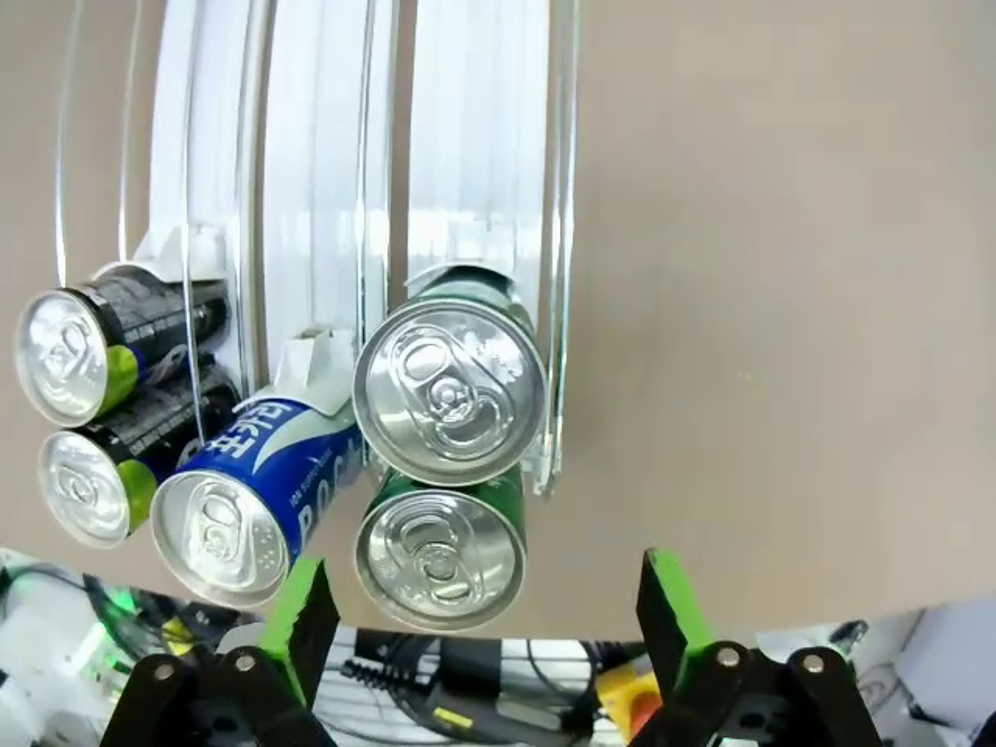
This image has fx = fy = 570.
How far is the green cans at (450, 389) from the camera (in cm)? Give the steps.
Actual span ≈ 5.1 cm
Endpoints: (400, 307), (501, 473)
Apparent span = sqrt((501 - 400)^2 + (473 - 307)^2) = 194 px
Depth = focal length * actual span / apparent span = 570 * 5.1 / 194 = 15.0 cm
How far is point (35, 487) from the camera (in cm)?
32.1
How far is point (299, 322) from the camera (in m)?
0.275
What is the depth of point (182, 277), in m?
0.220
